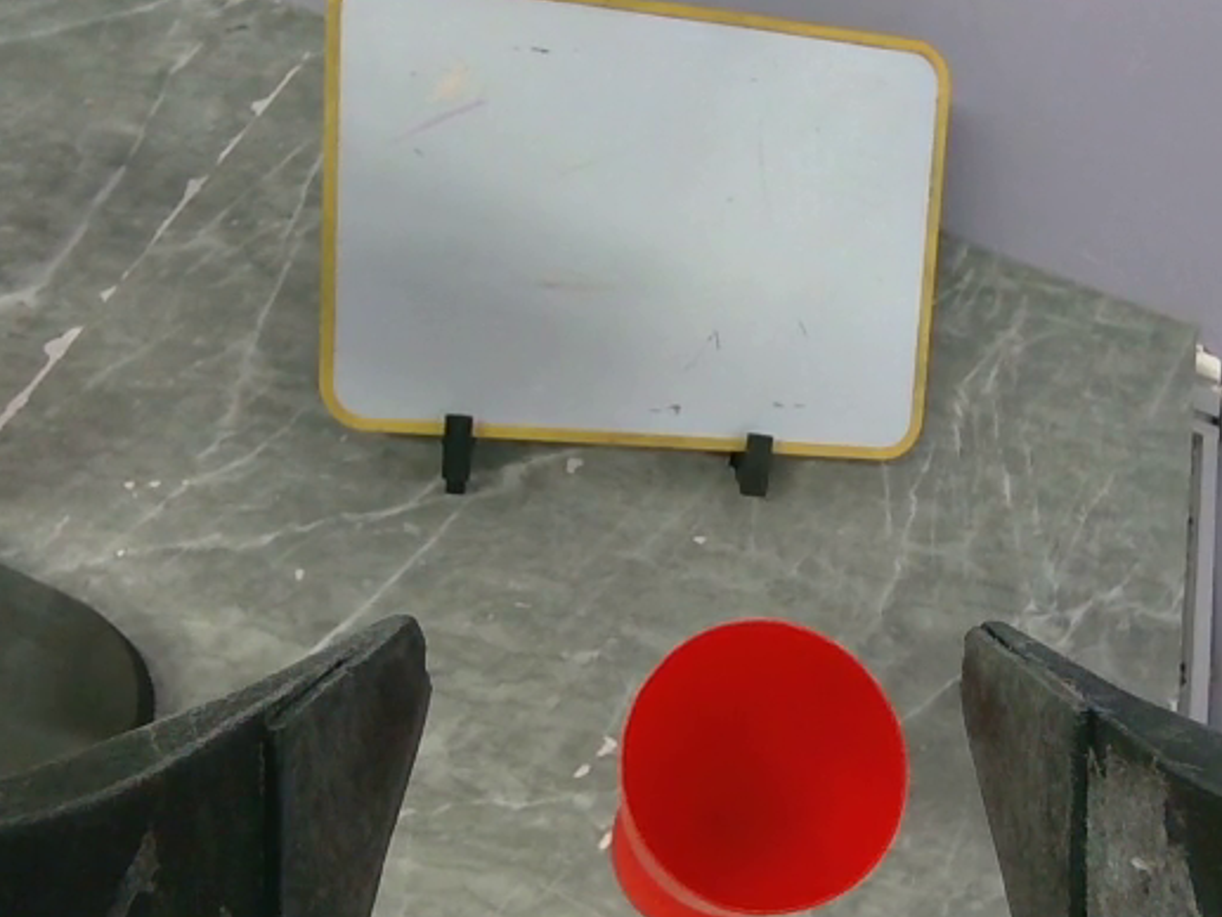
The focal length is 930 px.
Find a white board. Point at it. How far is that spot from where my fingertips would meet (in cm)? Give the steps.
Where the fingertips would meet: at (709, 630), depth: about 14.9 cm
White board: at (625, 223), depth: about 45.1 cm
Forward = object depth - fingertip depth = 45.1 - 14.9 = 30.2 cm
Right of the fingertips: about -4.7 cm
Down from the fingertips: about -16.3 cm
Distance = sqrt(forward^2 + right^2 + down^2) = sqrt(30.2^2 + (-4.7)^2 + (-16.3)^2) = 34.6 cm
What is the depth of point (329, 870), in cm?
11.3
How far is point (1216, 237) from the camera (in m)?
0.544
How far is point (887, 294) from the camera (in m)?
0.479
